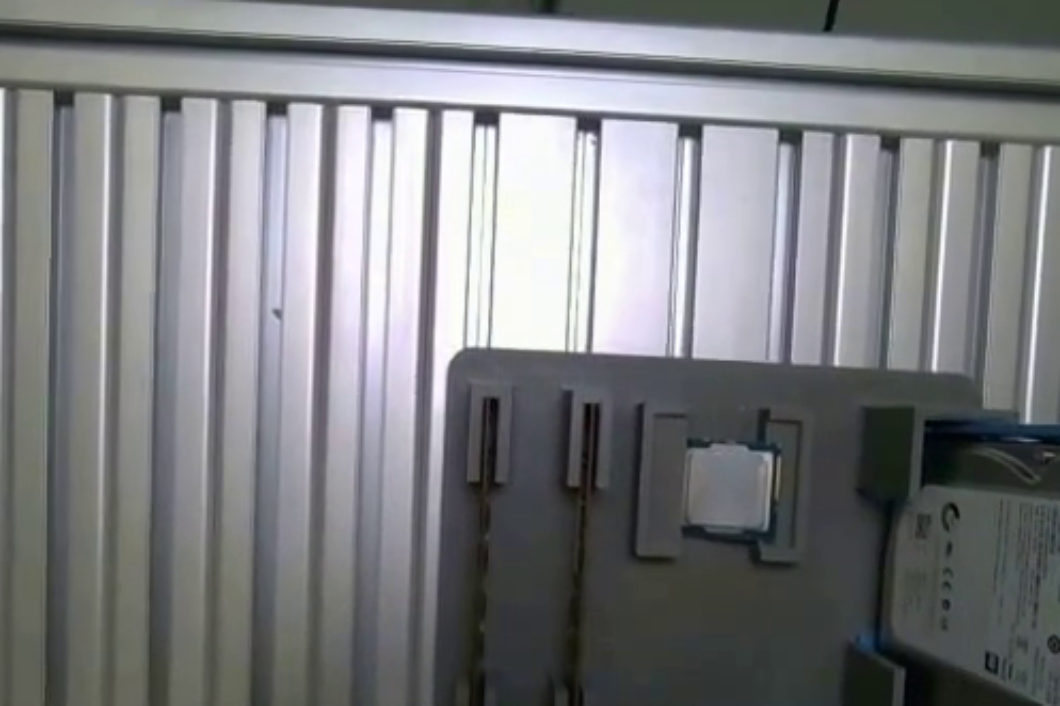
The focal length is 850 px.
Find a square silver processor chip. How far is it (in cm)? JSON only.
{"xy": [732, 478], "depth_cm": 31.4}
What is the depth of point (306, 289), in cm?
32.0
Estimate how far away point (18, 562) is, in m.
0.321
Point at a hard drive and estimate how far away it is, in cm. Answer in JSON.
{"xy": [1031, 596], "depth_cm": 24.2}
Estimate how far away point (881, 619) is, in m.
0.320
